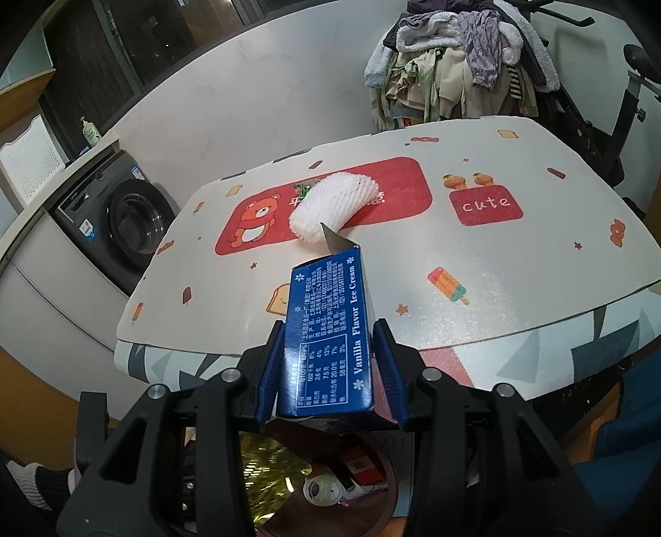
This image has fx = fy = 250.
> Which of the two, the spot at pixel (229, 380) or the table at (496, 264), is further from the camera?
The table at (496, 264) sits farther back.
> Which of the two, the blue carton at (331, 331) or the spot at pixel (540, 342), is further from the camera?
The spot at pixel (540, 342) sits farther back.
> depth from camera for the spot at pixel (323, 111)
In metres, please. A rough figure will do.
The spot at pixel (323, 111) sits about 1.08 m away.
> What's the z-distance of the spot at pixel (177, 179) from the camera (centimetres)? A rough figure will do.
Close to 118 cm.
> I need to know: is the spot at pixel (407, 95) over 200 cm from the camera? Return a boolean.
false
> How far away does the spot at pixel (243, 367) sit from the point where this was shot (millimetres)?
Somewhere near 83 mm.
